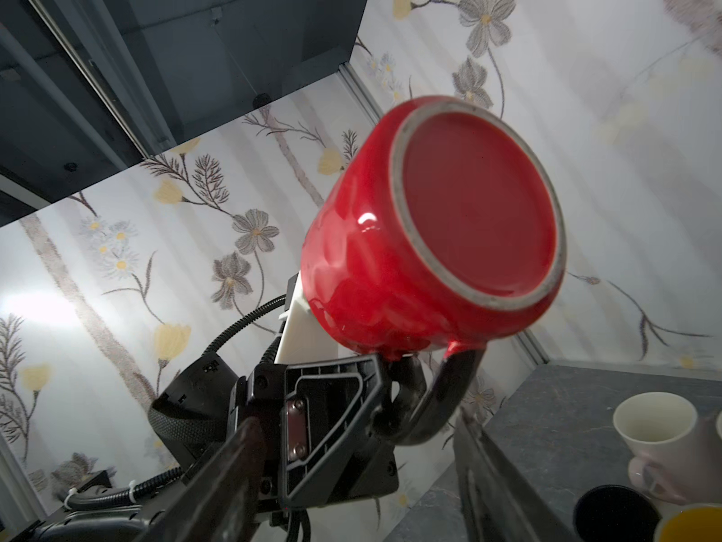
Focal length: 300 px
How far away from the viewer does the spot at pixel <196, 304> sit in centimeters? Format: JSON

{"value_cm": 67.6}

How far away from the viewer does the spot at pixel <616, 334> sit in centimeters? Format: JSON

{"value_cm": 64.2}

How far away from the viewer does the spot at pixel <196, 329> sit in centimeters? Format: JSON

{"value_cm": 66.7}

How far away from the viewer does the spot at pixel <611, 81> sit in centimeters? Format: JSON

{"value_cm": 44.8}

How far away from the viewer does the spot at pixel <210, 478> sit in centimeters? Format: JSON

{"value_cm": 7.3}

How far away from the viewer does the spot at pixel <383, 184> sit in centimeters? Format: JSON

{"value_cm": 9.1}

How far away does the spot at pixel <642, 348> sit from the point where this was shot in centimeters? Format: JSON

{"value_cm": 61.4}

How far from the spot at pixel <383, 184> is the spot at pixel <616, 334> in centimeters? Format: JSON

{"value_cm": 76.8}

